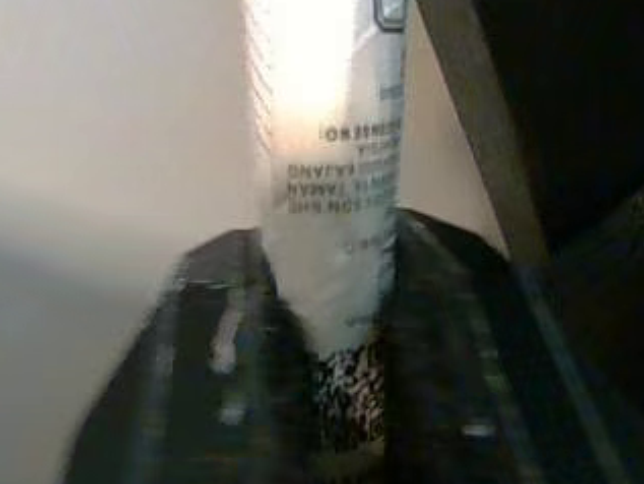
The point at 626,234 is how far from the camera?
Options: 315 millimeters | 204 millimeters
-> 315 millimeters
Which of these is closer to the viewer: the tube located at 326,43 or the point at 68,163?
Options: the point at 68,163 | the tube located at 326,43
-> the tube located at 326,43
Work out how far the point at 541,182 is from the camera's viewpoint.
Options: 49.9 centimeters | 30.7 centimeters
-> 30.7 centimeters
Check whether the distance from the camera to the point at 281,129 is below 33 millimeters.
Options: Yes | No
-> No
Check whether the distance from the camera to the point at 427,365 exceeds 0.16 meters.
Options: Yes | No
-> No
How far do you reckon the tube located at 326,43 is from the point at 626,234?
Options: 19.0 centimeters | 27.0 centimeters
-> 27.0 centimeters
